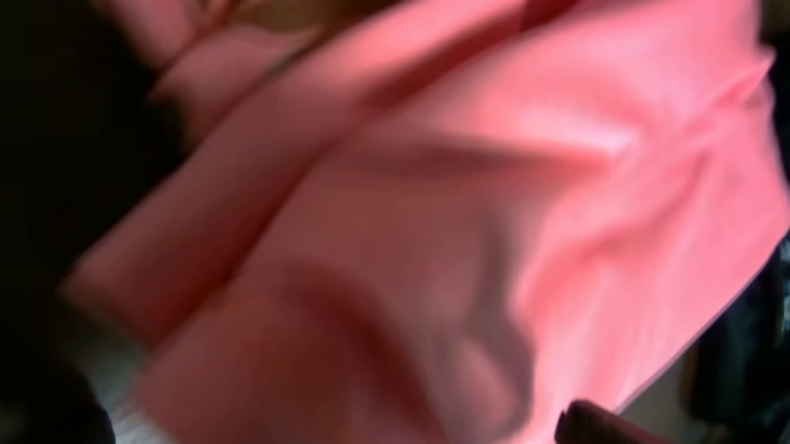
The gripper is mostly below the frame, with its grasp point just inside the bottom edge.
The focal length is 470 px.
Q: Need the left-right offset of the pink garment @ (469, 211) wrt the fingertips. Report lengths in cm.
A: Right by 3.6 cm.
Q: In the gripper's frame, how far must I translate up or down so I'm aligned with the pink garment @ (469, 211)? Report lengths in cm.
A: Up by 2.9 cm.
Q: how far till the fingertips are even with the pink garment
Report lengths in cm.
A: 4.7 cm.
